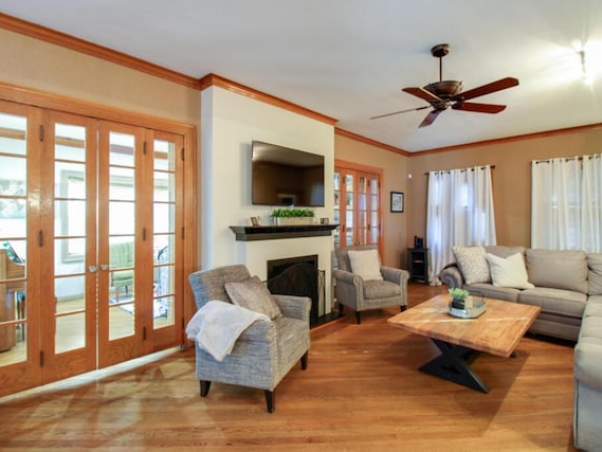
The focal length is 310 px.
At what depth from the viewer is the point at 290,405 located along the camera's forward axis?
2168 millimetres

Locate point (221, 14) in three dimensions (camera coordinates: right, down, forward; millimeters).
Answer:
(-543, -1448, 2116)

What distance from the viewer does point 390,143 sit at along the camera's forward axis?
5.67 m

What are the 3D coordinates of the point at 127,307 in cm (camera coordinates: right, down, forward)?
(-156, 73, 278)

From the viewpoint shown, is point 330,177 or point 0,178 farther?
point 330,177

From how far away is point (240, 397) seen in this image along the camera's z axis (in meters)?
2.27

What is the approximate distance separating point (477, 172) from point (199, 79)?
15.9 feet

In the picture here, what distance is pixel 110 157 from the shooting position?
2661 mm

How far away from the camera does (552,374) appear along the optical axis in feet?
8.45

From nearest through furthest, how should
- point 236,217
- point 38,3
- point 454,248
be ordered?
point 38,3, point 236,217, point 454,248

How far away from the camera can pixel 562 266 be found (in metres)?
3.61

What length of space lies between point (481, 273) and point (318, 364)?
100.0 inches

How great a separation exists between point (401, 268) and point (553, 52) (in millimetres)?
4362

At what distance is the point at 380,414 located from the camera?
2.08 m

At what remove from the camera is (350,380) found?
2508 mm

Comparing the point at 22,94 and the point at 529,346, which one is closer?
the point at 22,94

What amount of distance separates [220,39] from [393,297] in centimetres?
342

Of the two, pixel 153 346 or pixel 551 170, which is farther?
pixel 551 170

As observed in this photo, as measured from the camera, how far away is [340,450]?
69.2 inches

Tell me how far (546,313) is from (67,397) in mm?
4452

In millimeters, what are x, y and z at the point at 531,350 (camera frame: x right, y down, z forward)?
(2275, 1231, 3035)

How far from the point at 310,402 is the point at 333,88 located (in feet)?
9.72

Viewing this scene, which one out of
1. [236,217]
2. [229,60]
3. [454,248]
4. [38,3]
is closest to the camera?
[38,3]
